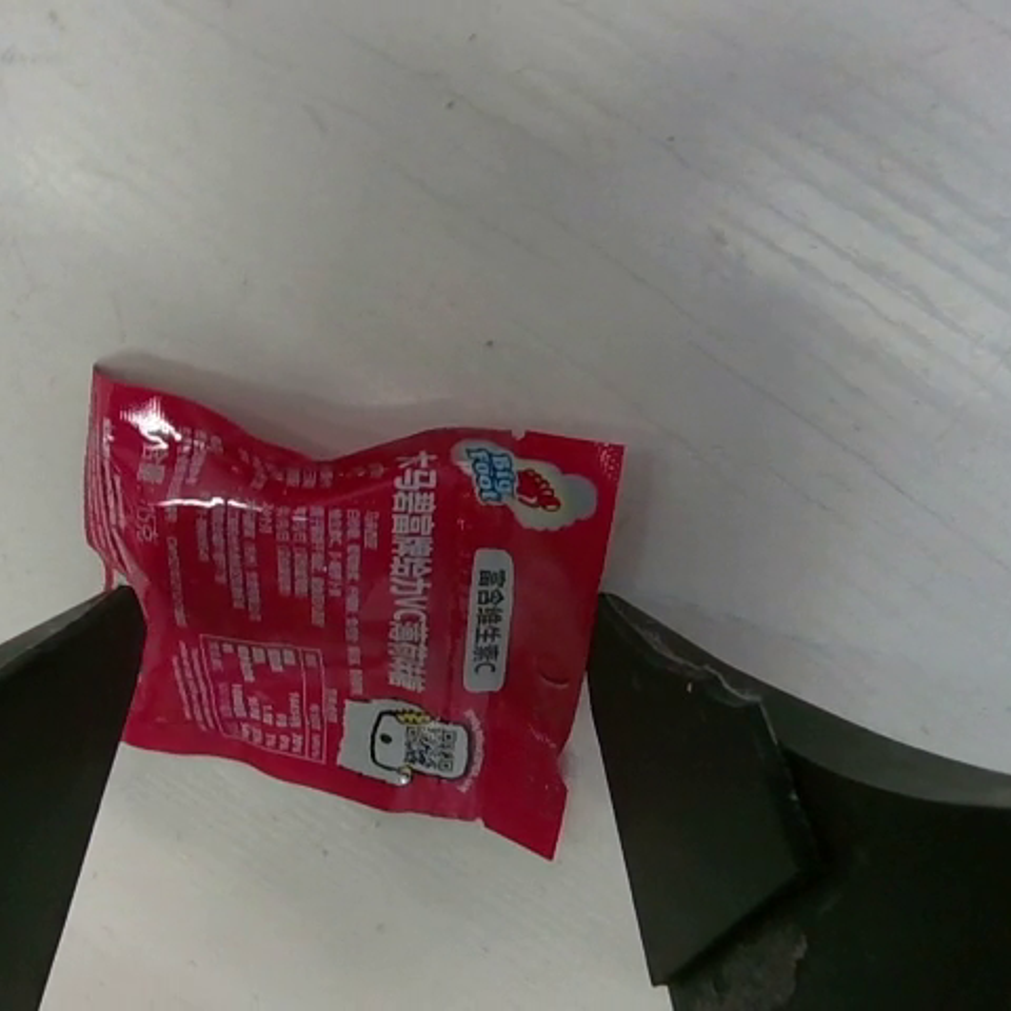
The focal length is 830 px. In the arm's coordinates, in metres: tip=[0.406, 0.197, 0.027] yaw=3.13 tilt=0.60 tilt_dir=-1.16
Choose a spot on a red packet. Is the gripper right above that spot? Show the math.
Red packet: pixel (354, 611)
Going straight down, the gripper lands at: (361, 609)
Offset right in the picture ≈ 0.002 m
Offset up in the picture ≈ 0.005 m
Picture right, in the arm's axes = (cos(yaw), sin(yaw)) = (cos(3.13), sin(3.13)) = (-1.000, 0.012)
Picture up, in the arm's axes = (-sin(yaw), cos(yaw)) = (-0.012, -1.000)
Move = offset right × picture right + offset up × picture up = 0.002 × (-1.000, 0.012) + 0.005 × (-0.012, -1.000) = (-0.002, -0.005) m
New position = tip + move = (0.406, 0.197) + (-0.002, -0.005) = (0.404, 0.192) m
Distance to move = √((-0.002)² + (-0.005)²) = 0.005 m
Lined up (within 0.02 m)? 0.005 < 0.02, so yes
